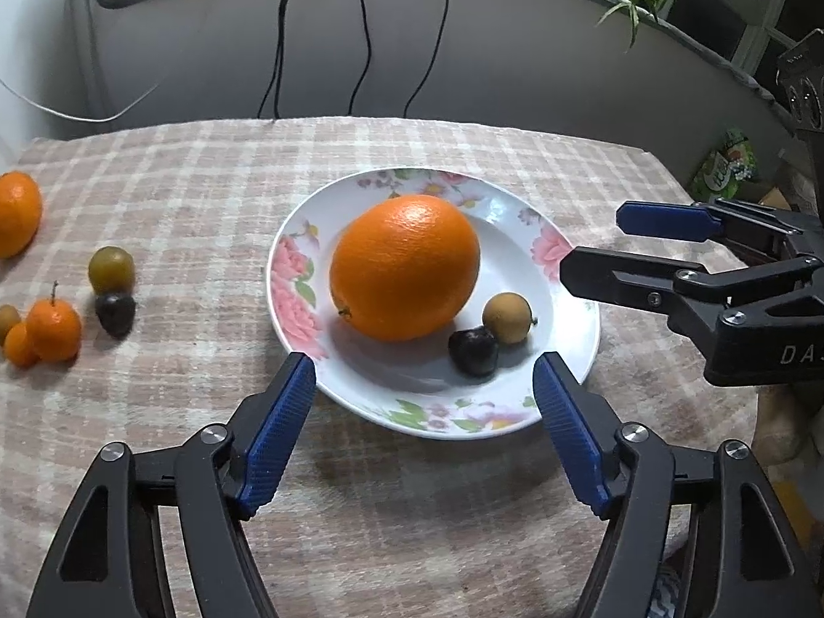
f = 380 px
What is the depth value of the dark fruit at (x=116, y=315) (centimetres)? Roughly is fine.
~15 cm
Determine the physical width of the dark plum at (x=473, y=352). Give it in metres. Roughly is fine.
~0.02 m
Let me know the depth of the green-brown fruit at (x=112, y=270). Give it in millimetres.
~161 mm
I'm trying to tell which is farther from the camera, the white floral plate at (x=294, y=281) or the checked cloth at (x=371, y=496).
the white floral plate
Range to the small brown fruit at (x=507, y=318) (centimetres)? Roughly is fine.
~19 cm
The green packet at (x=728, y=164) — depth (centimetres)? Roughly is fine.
~62 cm
